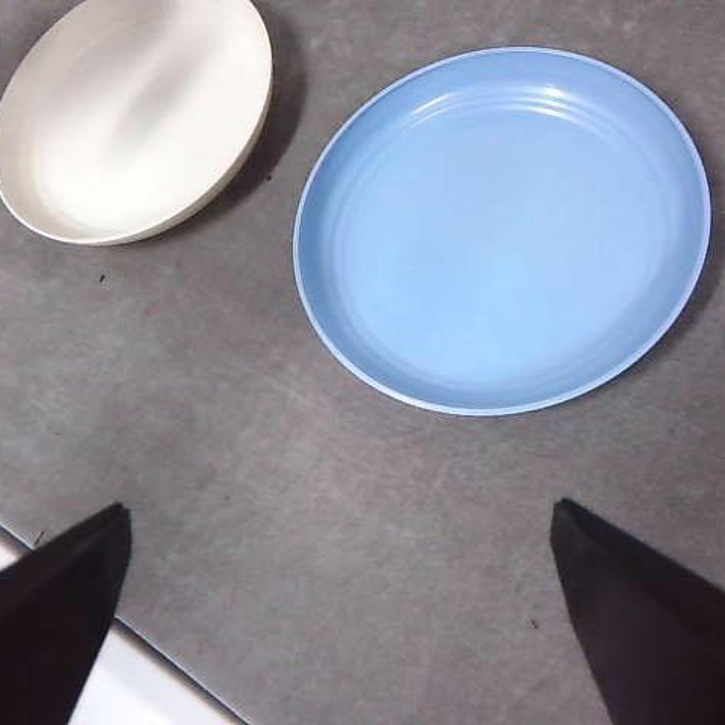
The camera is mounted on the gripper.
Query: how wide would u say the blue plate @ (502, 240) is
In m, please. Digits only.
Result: 0.197
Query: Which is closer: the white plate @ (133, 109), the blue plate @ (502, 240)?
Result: blue plate
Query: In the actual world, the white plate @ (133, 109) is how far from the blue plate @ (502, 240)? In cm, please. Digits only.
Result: 26.5
